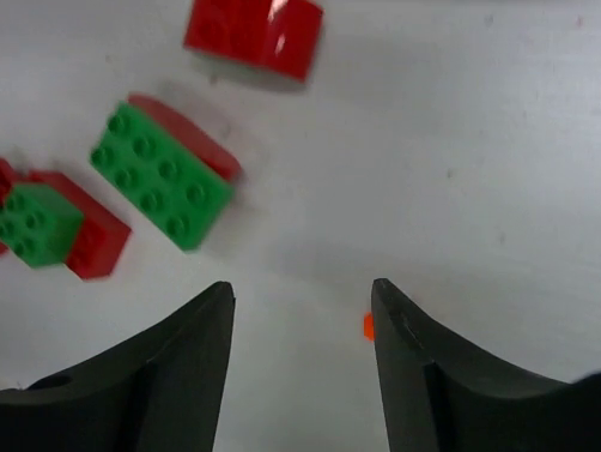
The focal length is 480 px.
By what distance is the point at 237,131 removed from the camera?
0.762ft

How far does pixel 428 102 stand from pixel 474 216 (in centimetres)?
5.1

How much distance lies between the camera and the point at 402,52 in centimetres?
20.0

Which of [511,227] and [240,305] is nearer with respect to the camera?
[511,227]

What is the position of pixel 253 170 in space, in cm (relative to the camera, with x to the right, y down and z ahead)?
(-2.3, -2.7, 23.0)

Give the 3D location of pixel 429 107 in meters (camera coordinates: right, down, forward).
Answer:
(0.054, -0.050, 0.197)

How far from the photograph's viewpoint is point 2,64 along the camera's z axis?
0.293 metres

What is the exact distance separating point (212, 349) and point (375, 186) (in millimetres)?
113

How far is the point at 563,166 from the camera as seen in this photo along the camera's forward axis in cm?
17.8

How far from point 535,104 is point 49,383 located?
7.22 inches

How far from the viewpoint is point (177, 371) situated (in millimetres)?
94

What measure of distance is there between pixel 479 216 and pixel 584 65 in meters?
0.069

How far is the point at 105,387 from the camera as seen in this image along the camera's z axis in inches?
2.76

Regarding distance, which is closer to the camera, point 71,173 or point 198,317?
point 198,317

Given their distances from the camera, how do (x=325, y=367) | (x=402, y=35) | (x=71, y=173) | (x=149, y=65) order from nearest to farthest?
(x=402, y=35)
(x=325, y=367)
(x=149, y=65)
(x=71, y=173)

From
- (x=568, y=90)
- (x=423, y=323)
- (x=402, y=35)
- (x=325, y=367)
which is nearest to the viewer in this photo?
(x=423, y=323)

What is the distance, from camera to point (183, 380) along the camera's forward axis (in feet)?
0.321

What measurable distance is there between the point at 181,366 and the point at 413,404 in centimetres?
4.7

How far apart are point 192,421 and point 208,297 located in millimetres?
33

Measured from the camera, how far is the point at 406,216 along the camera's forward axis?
0.203m

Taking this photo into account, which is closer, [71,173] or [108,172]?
[108,172]

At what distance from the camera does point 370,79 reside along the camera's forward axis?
0.675 ft

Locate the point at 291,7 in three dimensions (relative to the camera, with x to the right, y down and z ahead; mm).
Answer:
(-4, -89, 193)
